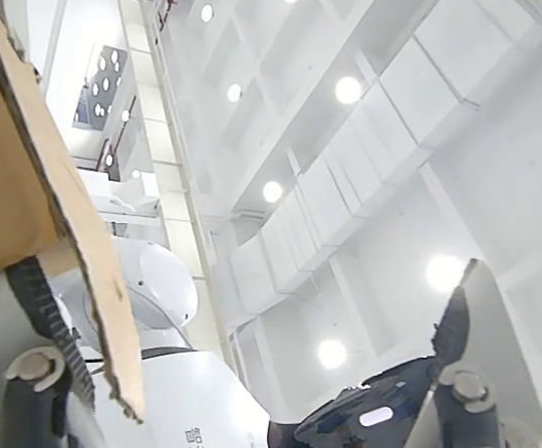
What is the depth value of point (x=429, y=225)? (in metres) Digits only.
4.53

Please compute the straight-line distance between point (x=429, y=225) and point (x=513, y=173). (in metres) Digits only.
0.89

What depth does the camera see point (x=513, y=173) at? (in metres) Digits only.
3.89

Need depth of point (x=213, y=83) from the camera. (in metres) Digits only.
6.84

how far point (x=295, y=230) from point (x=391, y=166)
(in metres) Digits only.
1.33

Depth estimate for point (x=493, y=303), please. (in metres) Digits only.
0.11

